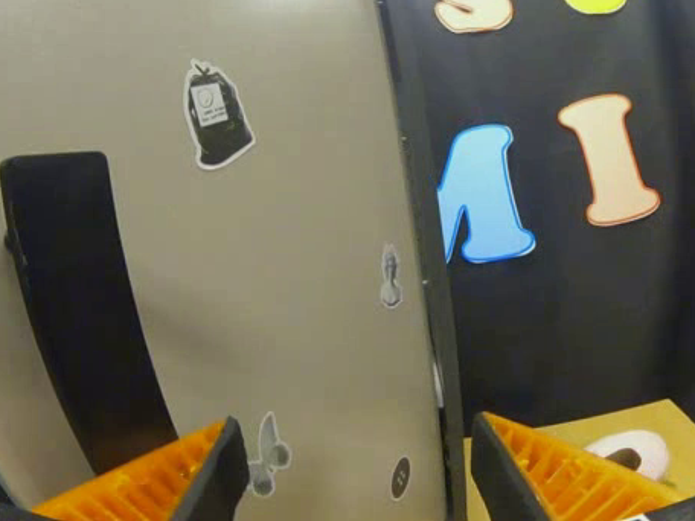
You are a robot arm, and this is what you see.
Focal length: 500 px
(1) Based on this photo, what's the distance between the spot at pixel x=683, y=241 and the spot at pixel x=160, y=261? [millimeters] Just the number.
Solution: 967
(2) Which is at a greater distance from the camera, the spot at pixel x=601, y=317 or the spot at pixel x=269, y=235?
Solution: spot at pixel x=601, y=317
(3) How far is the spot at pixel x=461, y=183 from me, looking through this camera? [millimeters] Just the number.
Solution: 896
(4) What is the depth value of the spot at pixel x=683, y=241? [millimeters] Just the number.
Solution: 803
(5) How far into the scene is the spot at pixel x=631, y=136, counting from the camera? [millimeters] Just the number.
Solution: 828
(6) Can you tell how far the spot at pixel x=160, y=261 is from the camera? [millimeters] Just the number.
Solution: 183
